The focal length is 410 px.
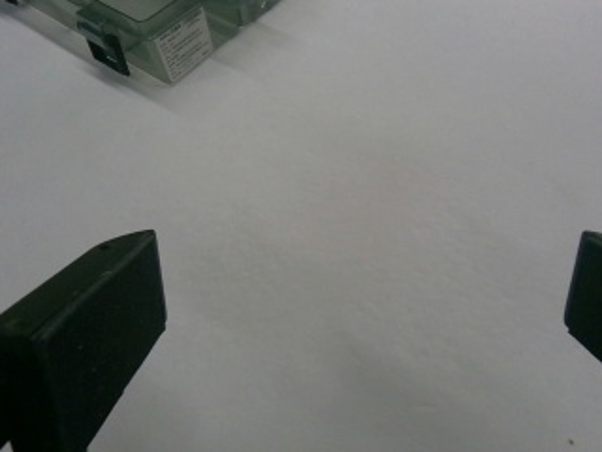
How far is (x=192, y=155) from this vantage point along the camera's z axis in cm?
21.5

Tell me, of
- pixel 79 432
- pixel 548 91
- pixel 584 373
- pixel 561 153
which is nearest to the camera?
pixel 79 432

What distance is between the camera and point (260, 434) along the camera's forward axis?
149 mm

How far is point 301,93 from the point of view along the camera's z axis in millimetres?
232

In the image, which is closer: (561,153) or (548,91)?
(561,153)

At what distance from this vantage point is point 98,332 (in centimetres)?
6.9

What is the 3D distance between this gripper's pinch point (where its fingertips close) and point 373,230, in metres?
0.077

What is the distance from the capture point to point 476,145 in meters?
0.206

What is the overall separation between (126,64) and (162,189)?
0.098 metres

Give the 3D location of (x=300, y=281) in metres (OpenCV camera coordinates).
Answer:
(0.000, 0.024, 0.176)

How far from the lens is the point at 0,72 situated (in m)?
0.255

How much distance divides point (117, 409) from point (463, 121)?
20.8 centimetres

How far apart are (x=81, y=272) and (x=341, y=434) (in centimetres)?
11.2

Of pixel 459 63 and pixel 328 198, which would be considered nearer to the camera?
pixel 328 198

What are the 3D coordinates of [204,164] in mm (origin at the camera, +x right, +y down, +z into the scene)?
(-49, -31, 211)

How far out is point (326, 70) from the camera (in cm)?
24.0

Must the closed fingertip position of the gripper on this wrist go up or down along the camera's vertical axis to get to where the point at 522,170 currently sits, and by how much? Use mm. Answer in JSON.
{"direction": "up", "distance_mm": 34}

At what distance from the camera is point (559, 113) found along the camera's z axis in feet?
0.698

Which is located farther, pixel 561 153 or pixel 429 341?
pixel 561 153

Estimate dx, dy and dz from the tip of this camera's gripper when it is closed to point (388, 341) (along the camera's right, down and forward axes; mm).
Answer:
(20, 40, 50)

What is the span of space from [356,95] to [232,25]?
0.090m

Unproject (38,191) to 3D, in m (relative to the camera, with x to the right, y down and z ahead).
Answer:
(-0.130, -0.017, 0.210)

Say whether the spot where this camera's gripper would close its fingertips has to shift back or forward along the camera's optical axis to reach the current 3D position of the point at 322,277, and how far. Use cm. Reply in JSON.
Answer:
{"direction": "forward", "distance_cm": 6.5}

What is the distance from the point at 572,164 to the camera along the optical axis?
0.644 feet

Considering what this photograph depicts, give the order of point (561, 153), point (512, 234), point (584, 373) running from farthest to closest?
point (561, 153) → point (512, 234) → point (584, 373)

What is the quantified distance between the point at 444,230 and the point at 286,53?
0.146 metres

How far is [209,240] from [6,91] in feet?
0.543
